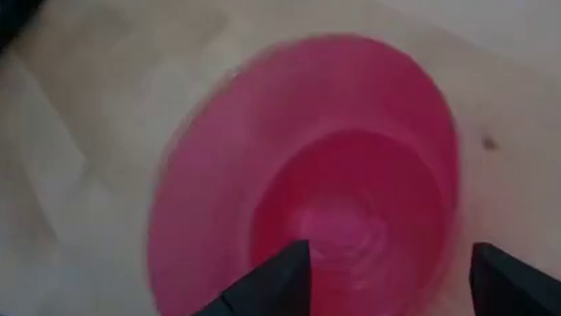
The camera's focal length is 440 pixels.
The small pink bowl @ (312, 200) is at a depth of 187 mm.
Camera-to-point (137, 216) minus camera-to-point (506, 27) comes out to 83 mm.
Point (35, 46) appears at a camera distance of 436 mm.
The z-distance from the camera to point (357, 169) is 181 mm.
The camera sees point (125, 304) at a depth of 233 mm.
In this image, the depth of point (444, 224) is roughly 153 mm.
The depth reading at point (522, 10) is 172 mm.
